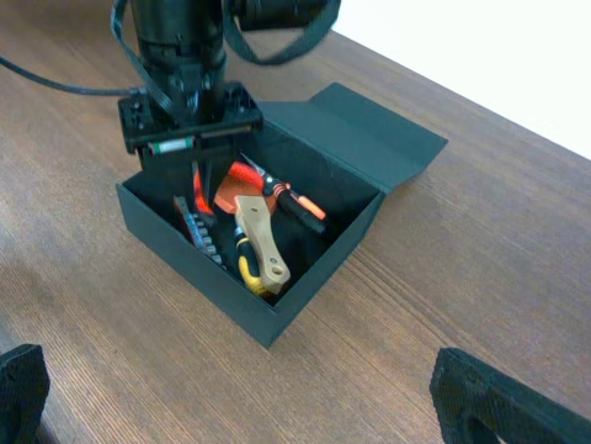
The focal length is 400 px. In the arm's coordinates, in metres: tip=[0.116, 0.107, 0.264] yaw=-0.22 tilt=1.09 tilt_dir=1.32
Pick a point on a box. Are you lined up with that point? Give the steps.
Box: at (336, 146)
Going straight down, the gripper lands: below the picture
Gap right in the picture ≈ 0.124 m
Gap up in the picture ≈ 0.324 m
Picture right, in the arm's axes = (cos(yaw), sin(yaw)) = (cos(-0.22), sin(-0.22)) = (0.976, -0.218)
Picture up, in the arm's axes = (-sin(yaw), cos(yaw)) = (0.218, 0.976)
Move = gap right · picture right + gap up · picture up = 0.124 · (0.976, -0.218) + 0.324 · (0.218, 0.976) = (0.192, 0.289) m
New position = tip + move = (0.116, 0.107) + (0.192, 0.289) = (0.308, 0.396) m
Distance to move = √(0.192² + 0.289²) = 0.347 m
Lined up (within 0.02 m)? 0.347 ≥ 0.02, so no
